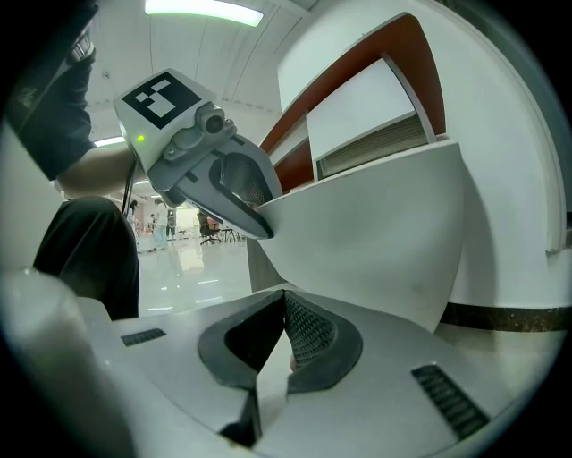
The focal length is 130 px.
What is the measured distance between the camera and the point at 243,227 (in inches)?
5.00

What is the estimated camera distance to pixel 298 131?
303mm

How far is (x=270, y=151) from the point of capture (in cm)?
42.7

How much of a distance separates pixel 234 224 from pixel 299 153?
1.016ft

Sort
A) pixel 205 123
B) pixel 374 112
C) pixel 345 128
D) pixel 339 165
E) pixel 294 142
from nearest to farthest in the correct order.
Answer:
pixel 205 123 < pixel 374 112 < pixel 345 128 < pixel 339 165 < pixel 294 142

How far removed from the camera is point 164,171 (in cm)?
10.6

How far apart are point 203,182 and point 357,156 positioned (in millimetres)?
239

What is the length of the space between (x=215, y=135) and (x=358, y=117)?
0.206 metres

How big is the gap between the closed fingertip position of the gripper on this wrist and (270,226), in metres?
0.059

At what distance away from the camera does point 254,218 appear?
12.9cm

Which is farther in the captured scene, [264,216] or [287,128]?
[287,128]

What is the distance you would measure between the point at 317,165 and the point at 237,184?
18.4 centimetres

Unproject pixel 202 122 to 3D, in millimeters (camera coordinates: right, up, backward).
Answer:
(-87, 108, -108)

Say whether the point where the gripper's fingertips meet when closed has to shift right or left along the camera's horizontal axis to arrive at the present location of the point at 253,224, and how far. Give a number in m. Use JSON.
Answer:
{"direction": "left", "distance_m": 0.024}

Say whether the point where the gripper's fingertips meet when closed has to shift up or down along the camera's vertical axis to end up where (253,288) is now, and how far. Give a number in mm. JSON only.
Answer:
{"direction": "down", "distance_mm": 373}

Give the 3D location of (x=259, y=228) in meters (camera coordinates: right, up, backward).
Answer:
(-0.025, -0.004, -0.131)

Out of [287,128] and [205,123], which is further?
[287,128]

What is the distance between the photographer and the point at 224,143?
0.127m

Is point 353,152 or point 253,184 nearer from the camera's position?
point 253,184

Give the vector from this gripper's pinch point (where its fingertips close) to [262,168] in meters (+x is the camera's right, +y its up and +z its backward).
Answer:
(-0.018, 0.113, -0.031)

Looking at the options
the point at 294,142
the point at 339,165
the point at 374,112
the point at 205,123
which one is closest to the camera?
the point at 205,123

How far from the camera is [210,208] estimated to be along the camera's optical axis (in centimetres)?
12.0

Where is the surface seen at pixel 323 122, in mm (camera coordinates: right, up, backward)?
(74, 196, -218)

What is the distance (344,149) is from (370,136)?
5.4cm

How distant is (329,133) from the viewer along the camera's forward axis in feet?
0.703

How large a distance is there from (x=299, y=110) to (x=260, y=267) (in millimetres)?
834

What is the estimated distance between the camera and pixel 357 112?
0.524 feet
